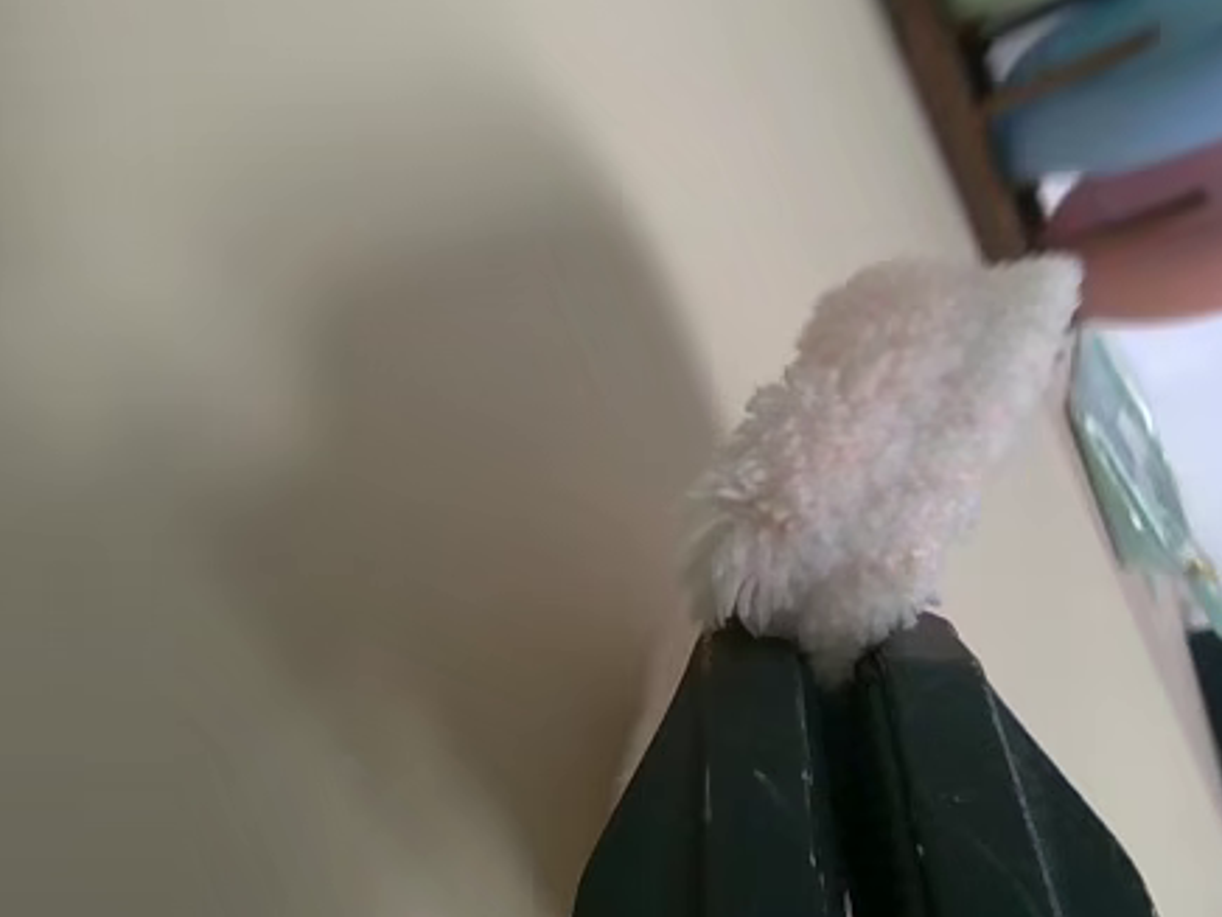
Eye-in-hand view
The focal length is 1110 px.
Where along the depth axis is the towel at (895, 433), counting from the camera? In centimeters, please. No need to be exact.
9 cm
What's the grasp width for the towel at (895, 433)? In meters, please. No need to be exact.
0.02 m
